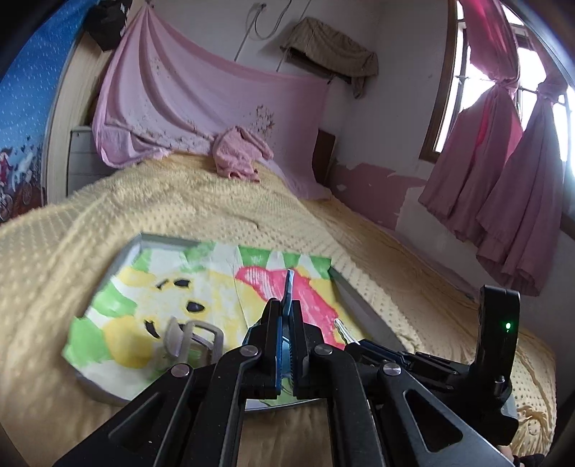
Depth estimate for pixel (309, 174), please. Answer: Around 1.684 m.
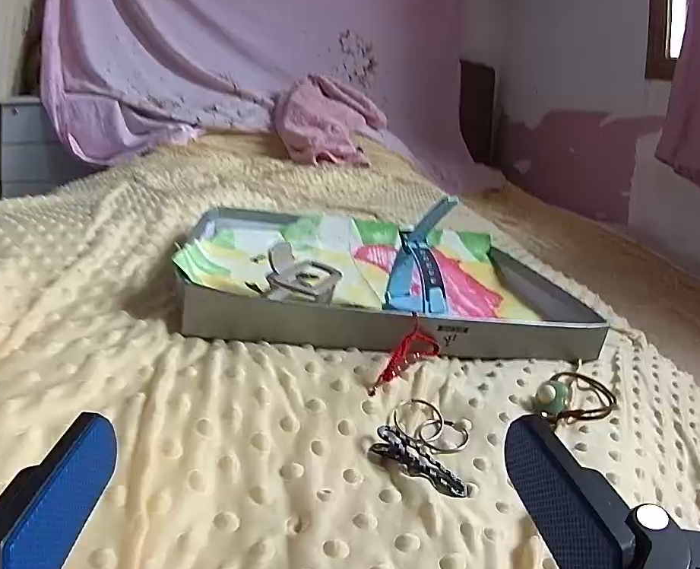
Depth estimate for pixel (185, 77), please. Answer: Around 1.392 m.
